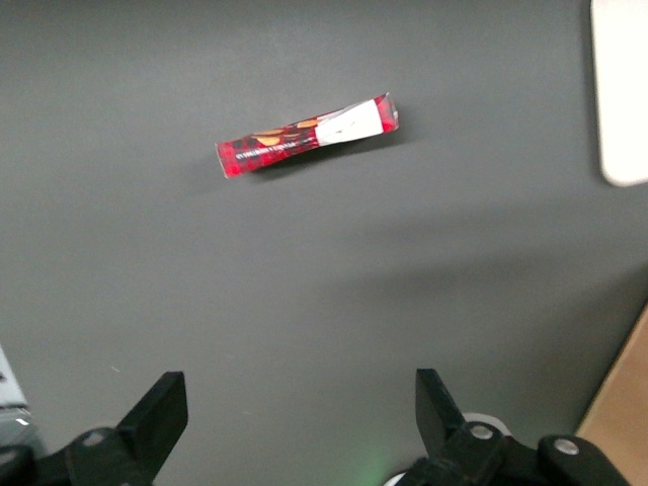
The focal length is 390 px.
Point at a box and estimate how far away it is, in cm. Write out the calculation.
Position in the image: (307, 135)
Edge pixels: (220, 162), (396, 110)
Size in the image = sqrt((396 - 220)**2 + (162 - 110)**2) = 184 px
Physical size ~ 21.1 cm
Depth = focal length * physical size / size in the image = 390 * 21.1 / 184 = 44.7 cm
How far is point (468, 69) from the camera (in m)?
0.515
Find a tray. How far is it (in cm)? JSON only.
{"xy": [619, 91], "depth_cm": 51.3}
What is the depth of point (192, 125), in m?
0.550
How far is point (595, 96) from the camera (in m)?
0.517
